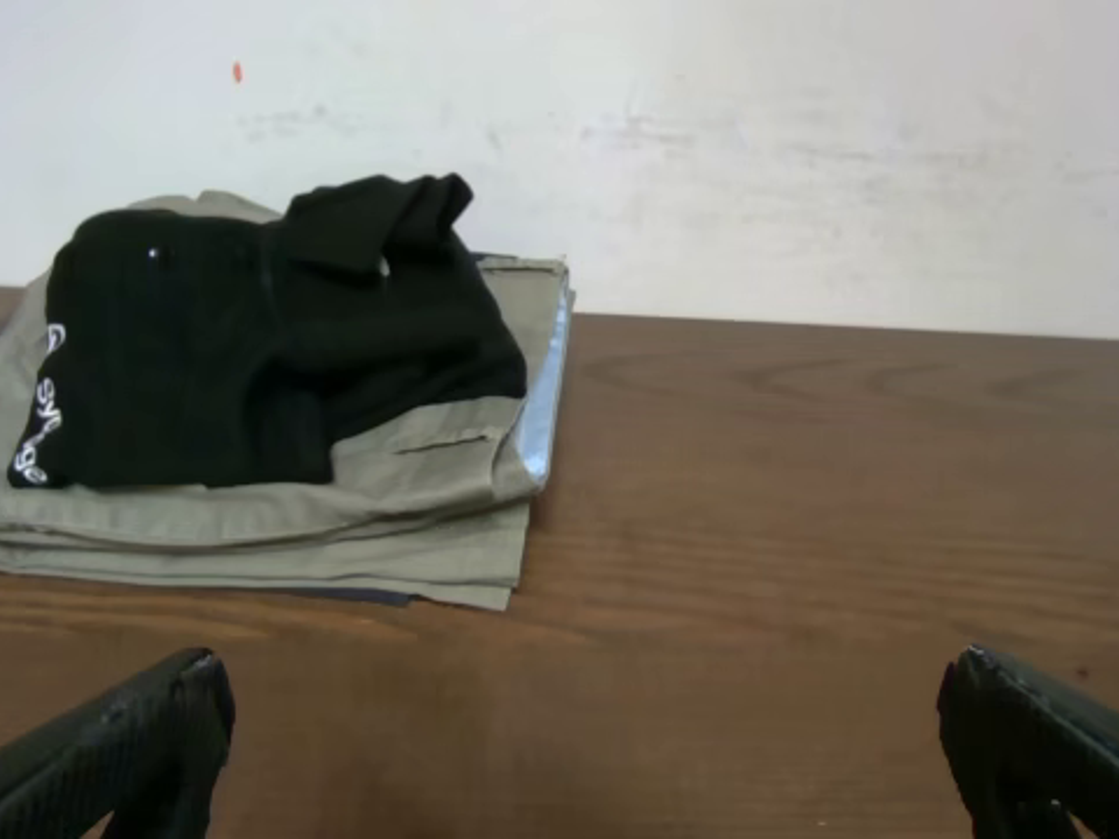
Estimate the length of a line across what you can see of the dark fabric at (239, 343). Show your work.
Real size ~ 20.5 cm
Endpoints: (41, 370), (497, 310)
Apparent size = sqrt((497 - 41)**2 + (370 - 310)**2) = 460 px
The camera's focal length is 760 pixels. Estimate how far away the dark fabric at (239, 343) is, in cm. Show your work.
Depth = focal length * real size / apparent size = 760 * 20.5 / 460 = 33.9 cm
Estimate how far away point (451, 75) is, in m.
0.512
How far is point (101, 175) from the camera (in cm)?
54.1
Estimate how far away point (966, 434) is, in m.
0.497
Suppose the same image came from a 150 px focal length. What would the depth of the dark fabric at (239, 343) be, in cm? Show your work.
Depth = focal length * real size / apparent size = 150 * 20.5 / 460 = 6.7 cm
